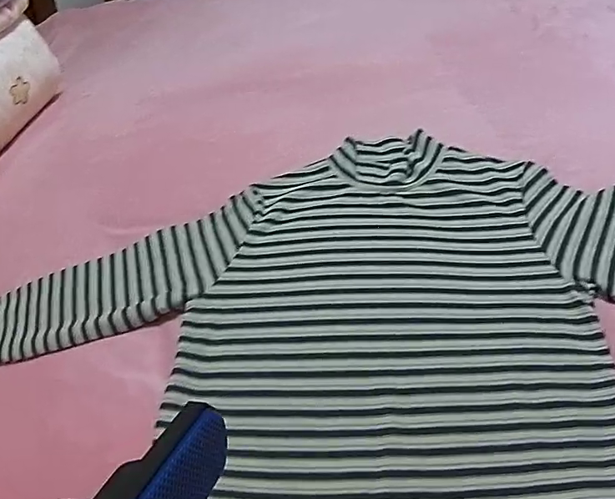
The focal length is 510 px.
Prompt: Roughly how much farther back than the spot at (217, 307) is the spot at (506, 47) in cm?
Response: 36.6 cm.

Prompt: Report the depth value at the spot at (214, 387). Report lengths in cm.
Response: 47.4 cm.

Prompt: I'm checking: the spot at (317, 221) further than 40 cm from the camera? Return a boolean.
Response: True

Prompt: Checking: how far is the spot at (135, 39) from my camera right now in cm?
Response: 133.7 cm.

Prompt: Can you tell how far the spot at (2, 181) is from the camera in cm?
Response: 87.8 cm.

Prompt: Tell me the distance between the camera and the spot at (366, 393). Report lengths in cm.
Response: 44.2 cm.

